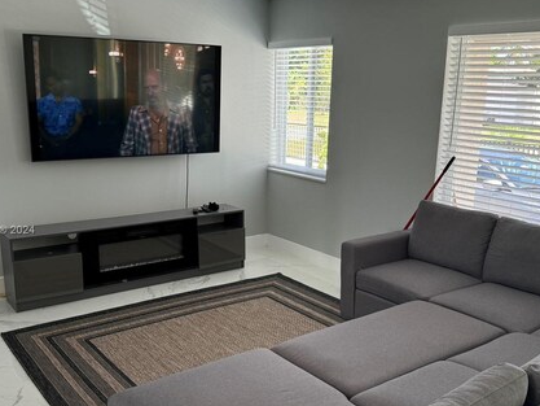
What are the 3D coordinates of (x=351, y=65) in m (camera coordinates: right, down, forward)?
(0.69, -1.16, 4.96)

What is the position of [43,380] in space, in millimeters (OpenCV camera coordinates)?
(-1288, 1010, 3297)

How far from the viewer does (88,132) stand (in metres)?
4.74

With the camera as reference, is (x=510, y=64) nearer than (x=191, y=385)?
No

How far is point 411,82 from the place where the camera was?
14.7ft

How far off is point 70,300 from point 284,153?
2.56 meters

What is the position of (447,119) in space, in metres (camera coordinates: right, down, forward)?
(1.30, -0.60, 4.27)

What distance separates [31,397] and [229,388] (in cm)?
149

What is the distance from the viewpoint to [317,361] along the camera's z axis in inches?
98.8

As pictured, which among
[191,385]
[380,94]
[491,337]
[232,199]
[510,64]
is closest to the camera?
[191,385]

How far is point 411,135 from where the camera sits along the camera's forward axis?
4506mm

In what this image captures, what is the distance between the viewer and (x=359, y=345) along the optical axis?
8.69 feet

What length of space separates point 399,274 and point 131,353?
5.81 ft

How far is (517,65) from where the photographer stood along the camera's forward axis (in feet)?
12.6

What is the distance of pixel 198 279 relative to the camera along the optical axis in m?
5.06

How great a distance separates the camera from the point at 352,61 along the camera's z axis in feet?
16.2

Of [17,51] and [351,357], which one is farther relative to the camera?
[17,51]

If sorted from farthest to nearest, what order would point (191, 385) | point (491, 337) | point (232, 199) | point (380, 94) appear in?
point (232, 199), point (380, 94), point (491, 337), point (191, 385)

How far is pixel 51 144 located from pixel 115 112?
58 cm

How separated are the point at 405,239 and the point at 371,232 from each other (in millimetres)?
835

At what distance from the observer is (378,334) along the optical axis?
2.79 metres

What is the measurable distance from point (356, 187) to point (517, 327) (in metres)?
2.30

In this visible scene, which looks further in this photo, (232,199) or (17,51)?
(232,199)
